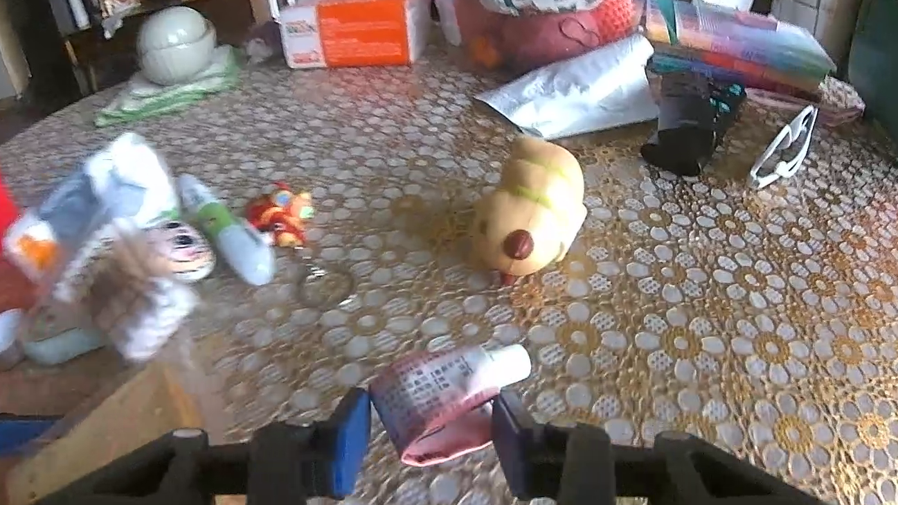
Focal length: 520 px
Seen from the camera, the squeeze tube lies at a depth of 14 cm.
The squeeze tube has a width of 3 cm.
